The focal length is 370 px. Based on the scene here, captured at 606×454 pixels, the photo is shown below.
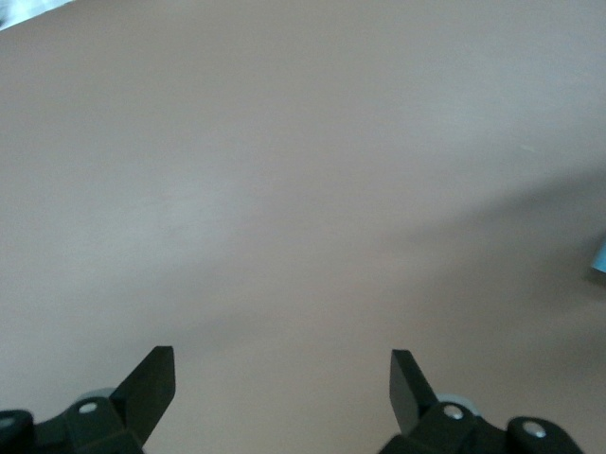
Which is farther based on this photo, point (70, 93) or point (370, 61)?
point (70, 93)

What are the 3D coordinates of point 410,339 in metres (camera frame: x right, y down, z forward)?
(0.142, 0.146, 0.496)

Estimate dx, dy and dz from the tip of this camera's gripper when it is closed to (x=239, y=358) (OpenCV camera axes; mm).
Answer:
(-85, 121, 359)

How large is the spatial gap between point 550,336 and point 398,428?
0.24 m

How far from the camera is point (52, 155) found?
0.52m

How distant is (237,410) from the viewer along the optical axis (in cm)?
53.2

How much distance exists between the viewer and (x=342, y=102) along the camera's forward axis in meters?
0.47

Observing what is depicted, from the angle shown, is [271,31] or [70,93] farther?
[70,93]

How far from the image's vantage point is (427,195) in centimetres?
47.5

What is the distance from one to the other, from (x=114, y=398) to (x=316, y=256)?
391 mm

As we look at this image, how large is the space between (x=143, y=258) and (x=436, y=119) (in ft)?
1.45

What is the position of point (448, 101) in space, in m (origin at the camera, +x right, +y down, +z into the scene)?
(0.180, -0.164, 0.461)

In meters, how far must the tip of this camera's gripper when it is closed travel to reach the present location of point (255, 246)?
0.35

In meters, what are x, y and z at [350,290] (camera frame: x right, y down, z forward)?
(0.061, 0.081, 0.498)

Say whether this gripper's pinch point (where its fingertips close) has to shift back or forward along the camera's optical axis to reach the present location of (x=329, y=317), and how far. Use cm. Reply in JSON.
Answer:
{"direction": "forward", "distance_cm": 34.0}

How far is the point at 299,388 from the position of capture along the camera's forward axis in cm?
51.8

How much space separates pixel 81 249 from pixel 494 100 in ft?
1.96

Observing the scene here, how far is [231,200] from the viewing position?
50.2cm

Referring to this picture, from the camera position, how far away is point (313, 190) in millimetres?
490

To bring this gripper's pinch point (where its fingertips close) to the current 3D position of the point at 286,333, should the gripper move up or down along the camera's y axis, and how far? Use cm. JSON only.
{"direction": "down", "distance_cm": 8.1}

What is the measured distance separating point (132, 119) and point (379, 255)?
387 millimetres

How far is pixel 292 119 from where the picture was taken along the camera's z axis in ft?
1.58

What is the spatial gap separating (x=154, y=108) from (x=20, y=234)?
0.914ft

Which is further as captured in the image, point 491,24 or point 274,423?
point 274,423

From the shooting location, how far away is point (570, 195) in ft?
1.49
